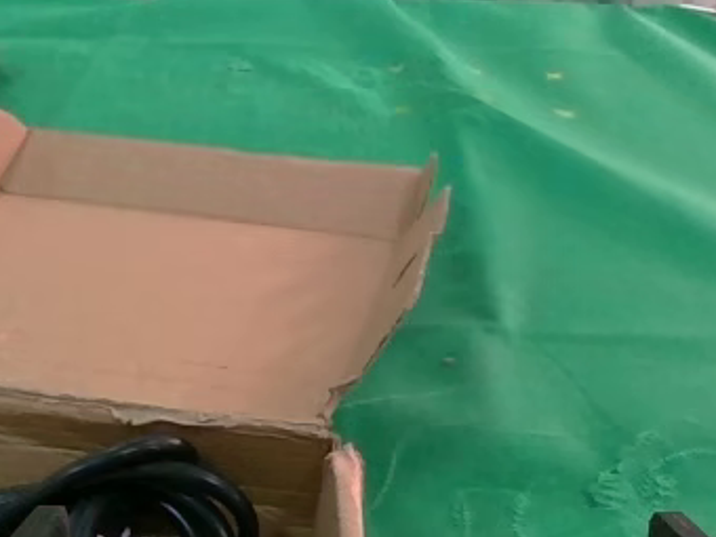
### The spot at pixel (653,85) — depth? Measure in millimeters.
about 561 millimeters

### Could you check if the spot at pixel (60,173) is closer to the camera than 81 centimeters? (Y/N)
Y

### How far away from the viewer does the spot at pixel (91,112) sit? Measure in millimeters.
about 526 millimeters

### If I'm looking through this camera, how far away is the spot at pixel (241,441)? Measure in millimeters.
about 272 millimeters

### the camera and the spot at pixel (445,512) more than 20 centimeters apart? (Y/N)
Y

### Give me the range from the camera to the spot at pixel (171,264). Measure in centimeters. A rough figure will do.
about 38 centimeters

